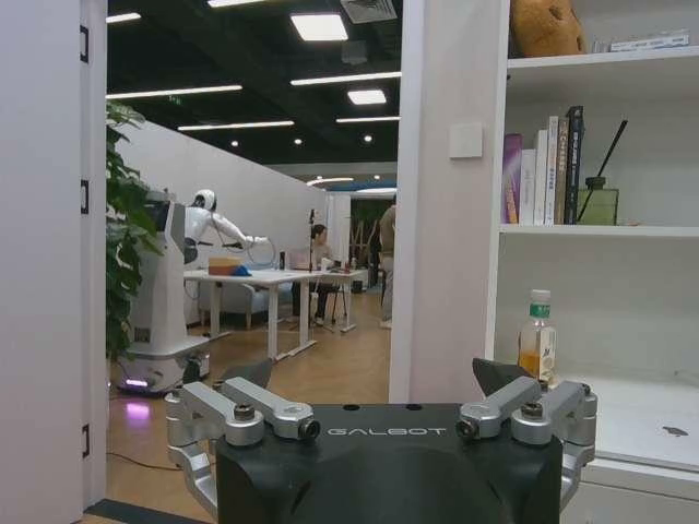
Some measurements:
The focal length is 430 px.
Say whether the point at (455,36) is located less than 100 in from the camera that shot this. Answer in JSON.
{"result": true}
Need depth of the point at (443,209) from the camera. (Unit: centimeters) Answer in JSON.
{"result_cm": 121.1}
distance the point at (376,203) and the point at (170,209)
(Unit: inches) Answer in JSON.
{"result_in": 173.4}
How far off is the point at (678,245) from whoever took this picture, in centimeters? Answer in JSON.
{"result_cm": 104.2}
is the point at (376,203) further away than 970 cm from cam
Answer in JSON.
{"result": false}
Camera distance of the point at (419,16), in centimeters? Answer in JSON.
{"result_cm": 119.7}
